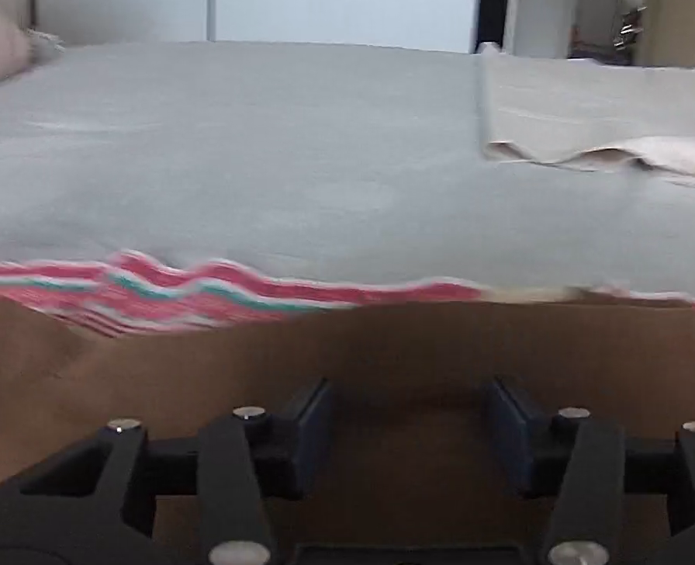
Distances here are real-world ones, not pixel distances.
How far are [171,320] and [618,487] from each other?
0.739 feet

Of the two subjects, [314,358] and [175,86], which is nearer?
[314,358]

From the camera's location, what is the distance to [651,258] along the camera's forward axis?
12.89 inches

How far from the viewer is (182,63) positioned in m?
0.876

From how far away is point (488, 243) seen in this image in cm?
34.2

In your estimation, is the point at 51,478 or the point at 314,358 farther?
the point at 314,358

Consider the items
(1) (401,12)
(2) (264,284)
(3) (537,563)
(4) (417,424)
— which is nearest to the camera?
(3) (537,563)

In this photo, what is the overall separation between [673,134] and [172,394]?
58.7 centimetres

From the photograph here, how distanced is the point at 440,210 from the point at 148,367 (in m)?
0.254

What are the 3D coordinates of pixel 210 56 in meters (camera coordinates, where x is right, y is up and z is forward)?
(-0.242, 0.384, 0.925)

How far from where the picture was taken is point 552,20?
3327mm

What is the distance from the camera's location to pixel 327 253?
32.8 cm

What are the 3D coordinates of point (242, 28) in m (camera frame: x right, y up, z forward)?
(-0.369, 0.844, 1.794)

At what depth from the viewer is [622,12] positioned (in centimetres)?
369.5

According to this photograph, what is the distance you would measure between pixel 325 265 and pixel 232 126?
0.297 m

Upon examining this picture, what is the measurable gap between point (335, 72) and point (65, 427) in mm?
737

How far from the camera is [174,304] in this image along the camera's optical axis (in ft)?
0.906

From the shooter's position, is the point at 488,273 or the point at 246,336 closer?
the point at 246,336

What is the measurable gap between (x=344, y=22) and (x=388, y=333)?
1.818 meters

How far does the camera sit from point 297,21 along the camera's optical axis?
1.775 metres

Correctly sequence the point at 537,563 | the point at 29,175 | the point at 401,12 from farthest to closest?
the point at 401,12 > the point at 29,175 > the point at 537,563

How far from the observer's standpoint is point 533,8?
3.285 m

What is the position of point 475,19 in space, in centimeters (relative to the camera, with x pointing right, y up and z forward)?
(41.1, 87.1, 174.2)
